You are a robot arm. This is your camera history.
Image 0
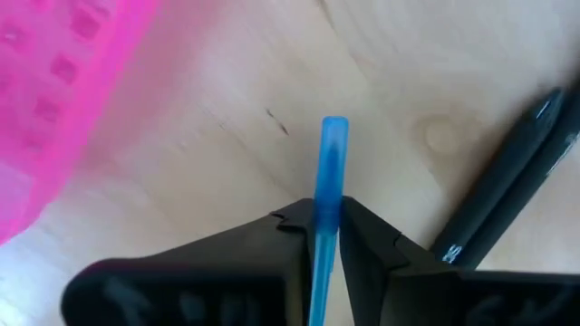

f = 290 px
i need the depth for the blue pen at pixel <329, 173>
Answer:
4.0 inches
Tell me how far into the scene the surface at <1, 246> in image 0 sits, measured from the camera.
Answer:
5.0 inches
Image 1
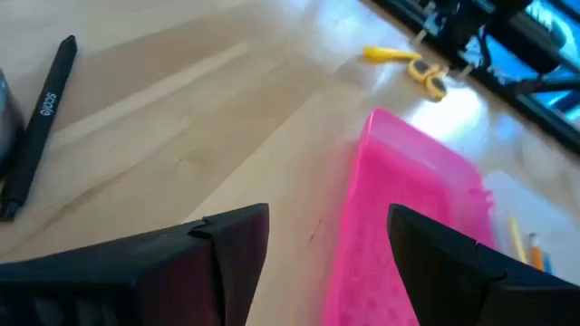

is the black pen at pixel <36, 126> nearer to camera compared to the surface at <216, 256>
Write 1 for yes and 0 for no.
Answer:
0
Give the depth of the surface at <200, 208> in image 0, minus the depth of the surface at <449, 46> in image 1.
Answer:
-16.6 inches
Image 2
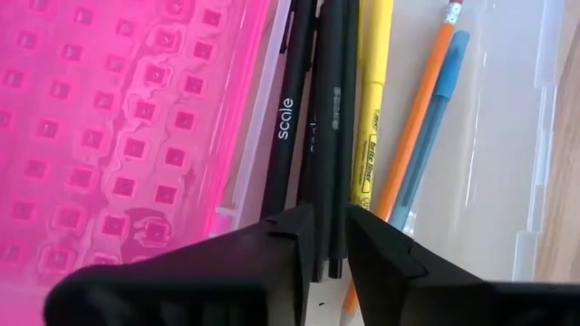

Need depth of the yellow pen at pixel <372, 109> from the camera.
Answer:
5.4 inches
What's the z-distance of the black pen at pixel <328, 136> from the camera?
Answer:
5.1 inches
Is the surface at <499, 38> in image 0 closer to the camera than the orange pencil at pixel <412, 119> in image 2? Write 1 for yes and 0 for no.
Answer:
1
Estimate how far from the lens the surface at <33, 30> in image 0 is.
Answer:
3.6 inches
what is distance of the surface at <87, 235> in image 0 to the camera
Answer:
4.9 inches
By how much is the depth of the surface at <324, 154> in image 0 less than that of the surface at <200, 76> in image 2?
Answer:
1.2 inches
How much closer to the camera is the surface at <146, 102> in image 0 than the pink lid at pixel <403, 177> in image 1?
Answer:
7.1 inches
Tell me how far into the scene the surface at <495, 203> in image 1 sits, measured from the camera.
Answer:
12.5 inches
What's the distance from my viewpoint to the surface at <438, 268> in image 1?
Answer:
2.9 inches
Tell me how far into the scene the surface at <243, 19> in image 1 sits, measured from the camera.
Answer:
13.2 inches
